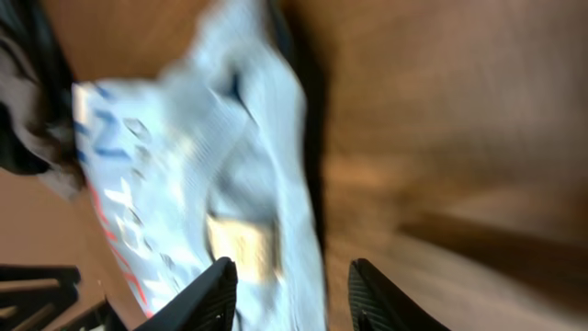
Q: Along the line the hand is pointing, how far ahead of the fingertips does the grey garment at pixel 43,133 lie? I need it in m. Tell me briefly.
A: 0.287 m forward.
Q: How much do the fingers need to go left or right to get in line with the grey garment at pixel 43,133? I need it in m. Tell me briefly.
A: 0.321 m to the left, approximately.
